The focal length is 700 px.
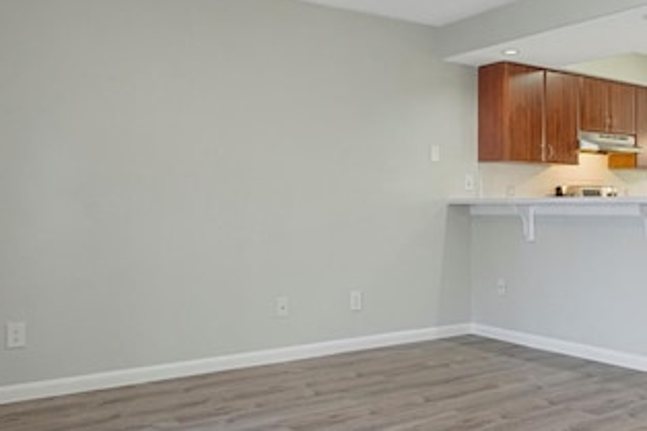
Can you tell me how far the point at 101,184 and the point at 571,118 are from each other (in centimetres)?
381

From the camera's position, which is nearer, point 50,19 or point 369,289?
point 50,19

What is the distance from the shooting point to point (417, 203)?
5.62 metres

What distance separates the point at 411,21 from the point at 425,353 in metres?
2.61

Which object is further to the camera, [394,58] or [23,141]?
[394,58]

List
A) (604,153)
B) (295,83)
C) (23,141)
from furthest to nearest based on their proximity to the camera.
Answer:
(604,153)
(295,83)
(23,141)

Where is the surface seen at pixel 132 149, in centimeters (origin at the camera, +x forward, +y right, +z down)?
(459, -113, -39)

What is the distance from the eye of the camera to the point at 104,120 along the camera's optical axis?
452cm

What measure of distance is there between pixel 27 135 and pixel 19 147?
84 millimetres

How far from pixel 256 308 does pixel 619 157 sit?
3.90m

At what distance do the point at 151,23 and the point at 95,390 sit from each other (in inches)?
88.9

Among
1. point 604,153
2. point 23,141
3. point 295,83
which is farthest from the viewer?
point 604,153

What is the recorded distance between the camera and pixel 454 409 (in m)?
3.63

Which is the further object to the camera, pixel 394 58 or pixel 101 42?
pixel 394 58

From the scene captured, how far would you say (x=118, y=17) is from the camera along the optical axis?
15.1ft

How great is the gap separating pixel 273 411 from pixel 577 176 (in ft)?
13.2

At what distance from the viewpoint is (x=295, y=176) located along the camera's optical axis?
5129 mm

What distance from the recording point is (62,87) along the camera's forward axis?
4425mm

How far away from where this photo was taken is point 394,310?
5.49m

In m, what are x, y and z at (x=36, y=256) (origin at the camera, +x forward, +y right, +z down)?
(4.32, -1.59, 0.25)

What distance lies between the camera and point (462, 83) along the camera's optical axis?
5.87 m

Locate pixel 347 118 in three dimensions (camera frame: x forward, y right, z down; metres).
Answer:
(5.34, 0.20, -0.71)

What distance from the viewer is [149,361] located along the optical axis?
459 centimetres
